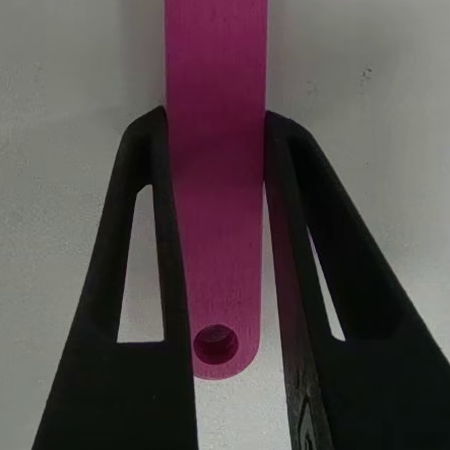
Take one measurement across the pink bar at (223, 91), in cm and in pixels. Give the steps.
True size ≈ 1.7 cm
Edges: (166, 91), (265, 91)
Size in pixels = 265 - 166 = 99 px
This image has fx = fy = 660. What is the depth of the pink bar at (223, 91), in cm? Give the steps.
Distance from the camera = focal length × true size / size in pixels = 660 × 1.7 / 99 = 11.3 cm
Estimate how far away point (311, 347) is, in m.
0.079
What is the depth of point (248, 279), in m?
0.122
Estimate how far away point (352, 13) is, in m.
0.124
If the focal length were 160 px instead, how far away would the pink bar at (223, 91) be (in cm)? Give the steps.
Distance from the camera = focal length × true size / size in pixels = 160 × 1.7 / 99 = 2.7 cm
